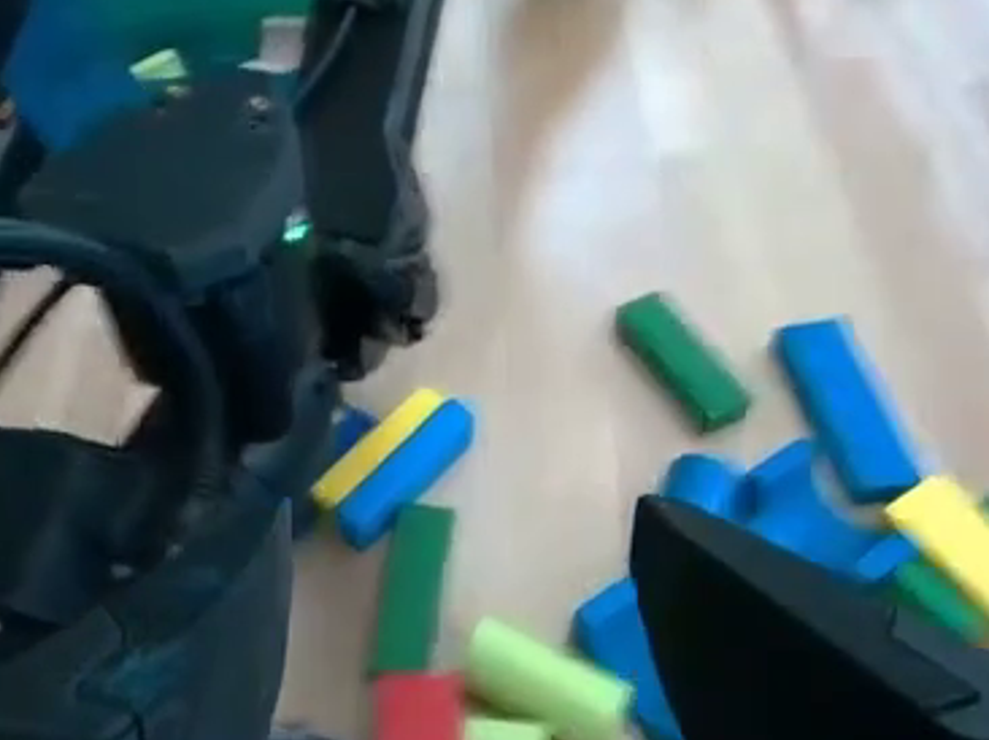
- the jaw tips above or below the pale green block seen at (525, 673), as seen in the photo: above
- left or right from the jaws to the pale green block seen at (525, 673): right
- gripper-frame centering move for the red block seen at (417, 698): right 0.4 cm and down 15.5 cm
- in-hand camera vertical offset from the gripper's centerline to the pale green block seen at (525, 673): down 15.0 cm
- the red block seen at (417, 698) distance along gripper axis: 16.3 cm
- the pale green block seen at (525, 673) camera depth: 32.0 cm
